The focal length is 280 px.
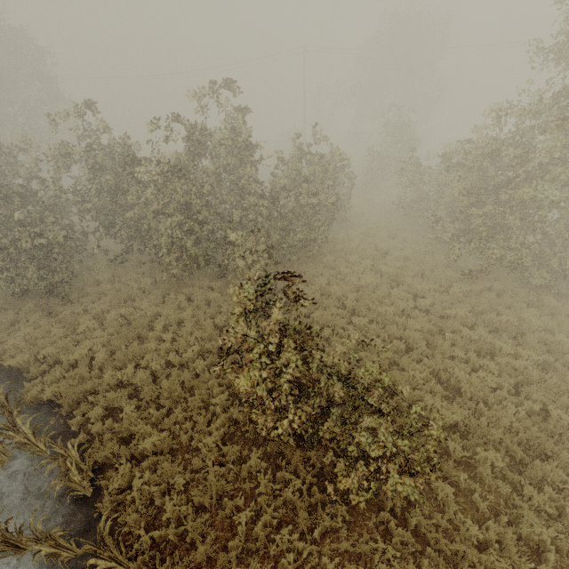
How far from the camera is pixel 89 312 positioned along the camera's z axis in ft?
38.8

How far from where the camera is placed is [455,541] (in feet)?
17.6

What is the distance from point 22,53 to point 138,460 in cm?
3279

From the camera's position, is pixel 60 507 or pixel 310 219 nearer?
pixel 60 507

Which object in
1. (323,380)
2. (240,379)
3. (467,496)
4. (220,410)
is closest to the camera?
(240,379)

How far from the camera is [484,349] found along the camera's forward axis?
906 cm

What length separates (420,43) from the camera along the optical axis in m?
30.5

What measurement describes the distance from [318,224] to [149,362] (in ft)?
30.2

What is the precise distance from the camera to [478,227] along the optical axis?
34.7ft

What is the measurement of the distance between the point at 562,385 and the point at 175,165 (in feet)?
43.8

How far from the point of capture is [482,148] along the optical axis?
995 centimetres

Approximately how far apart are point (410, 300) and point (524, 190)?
16.7 ft

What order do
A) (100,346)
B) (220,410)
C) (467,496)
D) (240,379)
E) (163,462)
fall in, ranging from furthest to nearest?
(100,346) → (220,410) → (163,462) → (467,496) → (240,379)

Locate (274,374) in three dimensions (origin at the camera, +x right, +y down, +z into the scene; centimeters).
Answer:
(-17, 146, 461)

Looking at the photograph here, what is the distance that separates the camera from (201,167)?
11094 millimetres

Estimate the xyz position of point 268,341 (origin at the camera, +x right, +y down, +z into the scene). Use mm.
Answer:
(-289, 1008, 5000)

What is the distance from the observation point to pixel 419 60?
31172 mm

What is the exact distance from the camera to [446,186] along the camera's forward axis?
47.2ft

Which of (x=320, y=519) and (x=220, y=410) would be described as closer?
(x=320, y=519)

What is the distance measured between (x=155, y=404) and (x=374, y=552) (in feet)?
20.3

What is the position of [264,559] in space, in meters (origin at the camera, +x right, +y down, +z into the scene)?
(-0.37, 5.12, 5.29)

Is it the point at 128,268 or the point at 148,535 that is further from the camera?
the point at 128,268
